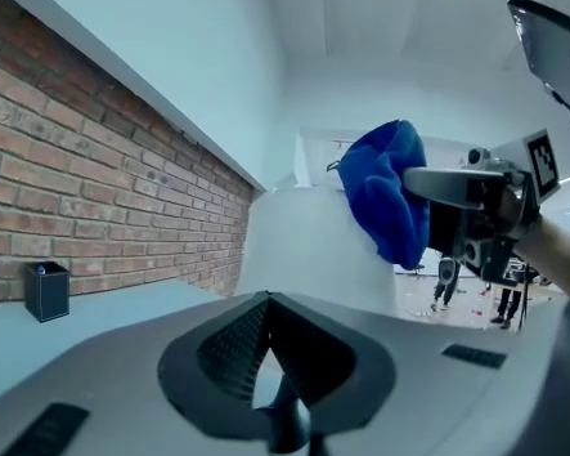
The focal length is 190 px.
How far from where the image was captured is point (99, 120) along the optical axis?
0.378 m

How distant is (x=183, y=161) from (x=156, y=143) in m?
0.187

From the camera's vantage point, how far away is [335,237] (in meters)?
0.170

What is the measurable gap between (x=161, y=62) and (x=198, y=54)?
0.232m

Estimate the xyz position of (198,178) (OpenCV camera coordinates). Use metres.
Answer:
(-0.461, -0.258, 0.952)

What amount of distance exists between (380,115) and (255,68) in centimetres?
135.4

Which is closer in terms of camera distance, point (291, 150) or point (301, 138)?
point (291, 150)

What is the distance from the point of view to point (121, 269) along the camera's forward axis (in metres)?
0.575

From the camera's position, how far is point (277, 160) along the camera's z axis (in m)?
1.760

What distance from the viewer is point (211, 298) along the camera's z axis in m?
0.777

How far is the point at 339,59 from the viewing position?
5.832ft

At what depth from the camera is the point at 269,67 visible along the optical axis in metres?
1.333

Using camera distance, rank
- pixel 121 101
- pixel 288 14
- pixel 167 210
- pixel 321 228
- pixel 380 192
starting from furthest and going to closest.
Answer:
pixel 288 14 > pixel 167 210 > pixel 121 101 > pixel 321 228 > pixel 380 192

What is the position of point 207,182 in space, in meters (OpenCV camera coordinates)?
(-0.446, -0.257, 1.042)

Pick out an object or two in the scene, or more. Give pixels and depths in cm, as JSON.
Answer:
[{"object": "cloth", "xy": [385, 191], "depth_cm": 15.1}, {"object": "shade", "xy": [300, 249], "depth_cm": 17.5}]

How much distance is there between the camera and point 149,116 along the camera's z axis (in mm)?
557

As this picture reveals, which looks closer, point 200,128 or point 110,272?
point 110,272

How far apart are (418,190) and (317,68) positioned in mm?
2479
